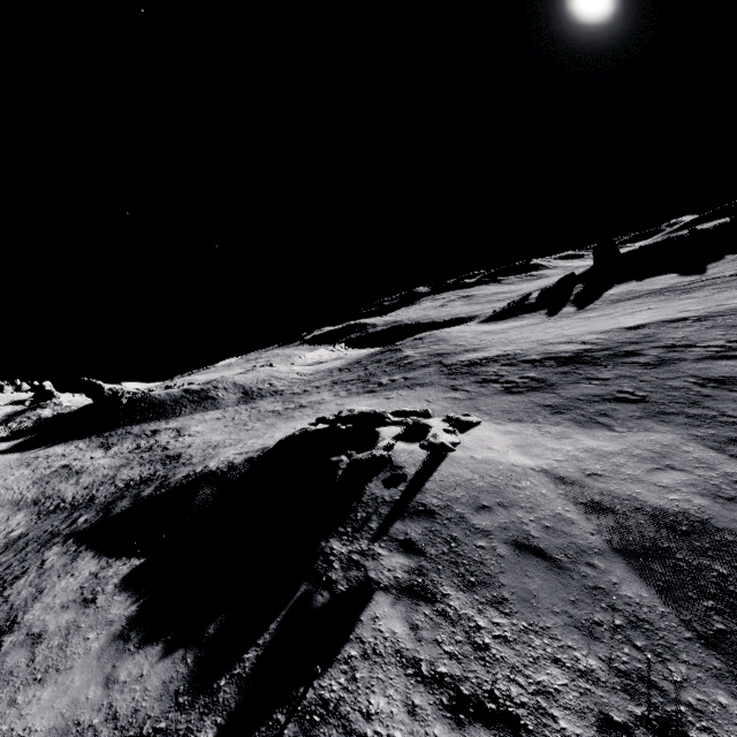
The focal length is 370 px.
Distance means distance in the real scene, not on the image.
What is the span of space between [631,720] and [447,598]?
2.76 metres

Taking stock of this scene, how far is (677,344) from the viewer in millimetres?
15500

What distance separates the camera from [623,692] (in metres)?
4.97

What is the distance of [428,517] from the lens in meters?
8.59

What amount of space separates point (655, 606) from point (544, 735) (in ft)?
9.58

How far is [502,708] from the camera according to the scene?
16.0 ft

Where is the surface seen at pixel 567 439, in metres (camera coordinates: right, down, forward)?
(5.80, 2.07, 10.77)

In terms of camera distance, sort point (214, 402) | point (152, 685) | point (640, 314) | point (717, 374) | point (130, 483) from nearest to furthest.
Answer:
point (152, 685) < point (717, 374) < point (130, 483) < point (640, 314) < point (214, 402)

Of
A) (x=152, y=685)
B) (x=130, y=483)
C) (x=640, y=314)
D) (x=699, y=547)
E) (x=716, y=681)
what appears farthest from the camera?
(x=640, y=314)

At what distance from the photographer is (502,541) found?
25.0ft

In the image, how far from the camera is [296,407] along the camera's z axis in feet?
82.4

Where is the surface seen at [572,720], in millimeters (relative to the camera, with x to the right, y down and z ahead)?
(2607, 4486, 4699)

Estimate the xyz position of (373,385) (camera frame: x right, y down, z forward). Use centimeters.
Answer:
(33, 107, 2370)

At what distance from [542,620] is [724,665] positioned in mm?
2275

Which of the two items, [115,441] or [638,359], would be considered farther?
[115,441]

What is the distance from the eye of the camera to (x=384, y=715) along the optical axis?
488 centimetres

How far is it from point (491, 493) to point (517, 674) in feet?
13.2

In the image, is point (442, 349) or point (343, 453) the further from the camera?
point (442, 349)

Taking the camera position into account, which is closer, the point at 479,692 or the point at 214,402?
the point at 479,692

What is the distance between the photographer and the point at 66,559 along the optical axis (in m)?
11.3

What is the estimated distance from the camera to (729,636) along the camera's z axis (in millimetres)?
5363

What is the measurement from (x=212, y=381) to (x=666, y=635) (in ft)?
135

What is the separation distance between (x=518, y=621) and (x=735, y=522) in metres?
4.57
